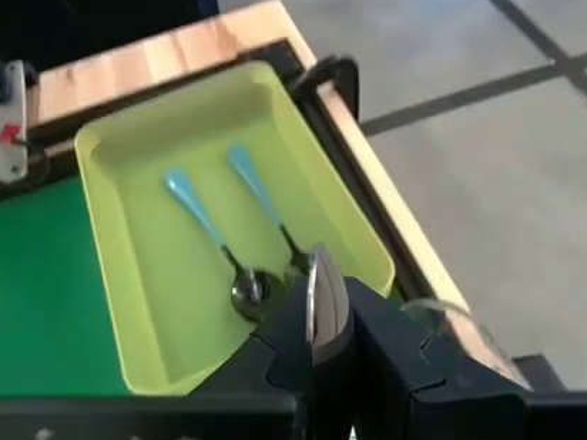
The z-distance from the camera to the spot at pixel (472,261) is 124.2 cm.
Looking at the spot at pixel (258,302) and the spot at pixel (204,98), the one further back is the spot at pixel (204,98).
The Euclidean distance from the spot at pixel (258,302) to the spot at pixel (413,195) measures 110.0 cm.
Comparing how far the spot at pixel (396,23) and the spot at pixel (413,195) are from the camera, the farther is the spot at pixel (396,23).
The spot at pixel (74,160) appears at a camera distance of 46.2 cm.
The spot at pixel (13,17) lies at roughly 113.3 cm from the camera.
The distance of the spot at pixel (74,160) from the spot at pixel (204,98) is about 14.7 cm.
